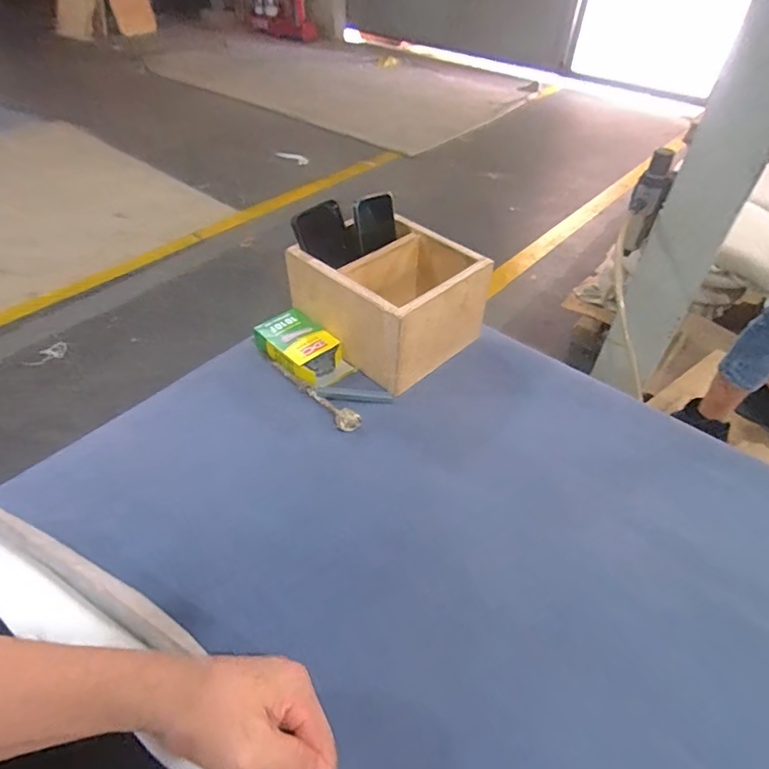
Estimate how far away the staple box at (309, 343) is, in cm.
71.4
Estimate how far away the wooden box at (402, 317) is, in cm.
73.2
